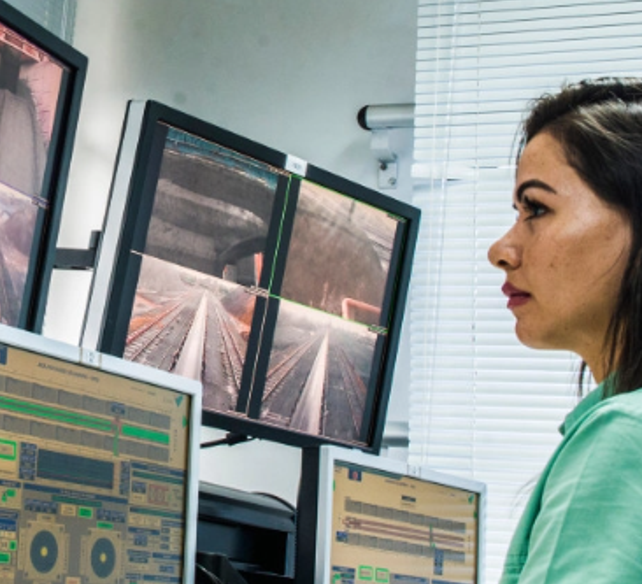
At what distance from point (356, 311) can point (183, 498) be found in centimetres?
83

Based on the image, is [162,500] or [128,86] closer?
[162,500]

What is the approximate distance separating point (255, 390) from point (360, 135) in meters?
1.30

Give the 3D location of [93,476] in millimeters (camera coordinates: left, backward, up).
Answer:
(270, -1509, -219)

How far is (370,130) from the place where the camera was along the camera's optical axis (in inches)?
131

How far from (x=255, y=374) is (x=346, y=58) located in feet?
4.68

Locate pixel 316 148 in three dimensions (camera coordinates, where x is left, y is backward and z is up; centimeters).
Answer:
(1, -337, 38)

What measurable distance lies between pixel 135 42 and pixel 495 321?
4.38ft

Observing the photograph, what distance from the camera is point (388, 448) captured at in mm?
3161

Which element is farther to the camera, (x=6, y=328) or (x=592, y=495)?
(x=6, y=328)

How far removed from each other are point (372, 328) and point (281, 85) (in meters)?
1.18

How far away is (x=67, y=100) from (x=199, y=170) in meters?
0.26

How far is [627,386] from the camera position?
3.54 feet

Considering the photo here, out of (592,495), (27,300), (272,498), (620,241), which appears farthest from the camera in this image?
(272,498)

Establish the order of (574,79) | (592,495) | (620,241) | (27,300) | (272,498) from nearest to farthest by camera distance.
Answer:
1. (592,495)
2. (620,241)
3. (27,300)
4. (272,498)
5. (574,79)

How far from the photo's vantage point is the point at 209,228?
216cm

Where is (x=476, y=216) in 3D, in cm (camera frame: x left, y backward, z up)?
(-38, -314, 18)

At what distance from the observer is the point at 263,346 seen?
2225 mm

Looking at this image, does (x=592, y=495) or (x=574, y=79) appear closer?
(x=592, y=495)

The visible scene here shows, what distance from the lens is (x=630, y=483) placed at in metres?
0.93

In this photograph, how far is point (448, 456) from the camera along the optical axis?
307cm

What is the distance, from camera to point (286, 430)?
225cm

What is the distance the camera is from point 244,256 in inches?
87.3
